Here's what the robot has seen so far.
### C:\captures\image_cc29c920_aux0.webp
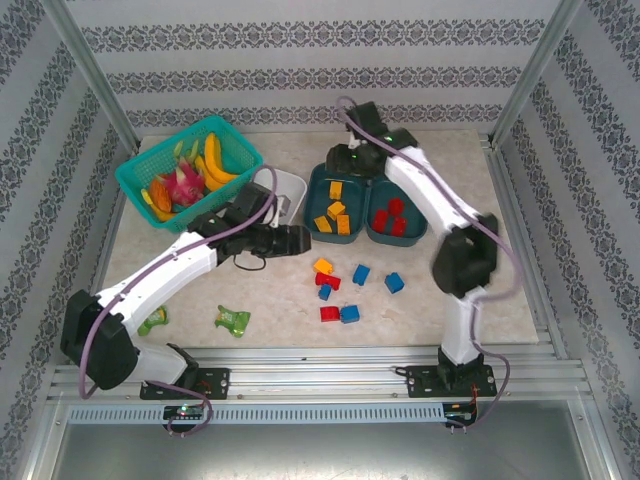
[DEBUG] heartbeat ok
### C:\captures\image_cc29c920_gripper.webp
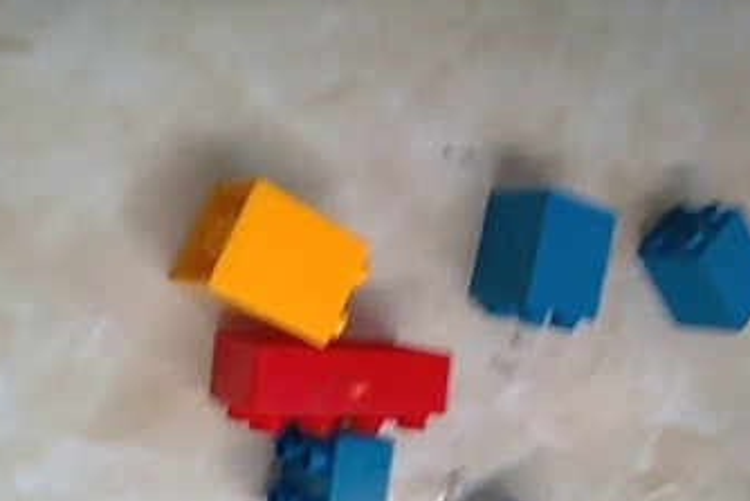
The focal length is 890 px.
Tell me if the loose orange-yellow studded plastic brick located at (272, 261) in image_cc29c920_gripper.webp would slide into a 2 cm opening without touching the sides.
No

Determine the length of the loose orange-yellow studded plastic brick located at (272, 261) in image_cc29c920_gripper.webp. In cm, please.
4.8

